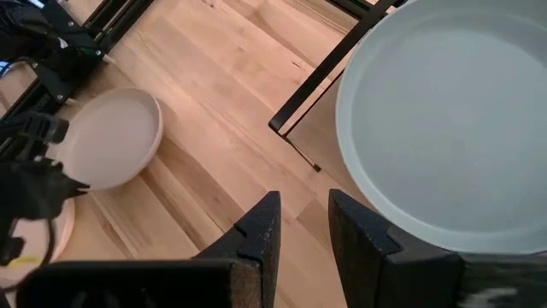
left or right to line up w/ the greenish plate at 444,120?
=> right
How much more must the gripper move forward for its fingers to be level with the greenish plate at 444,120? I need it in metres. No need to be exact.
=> 0.11
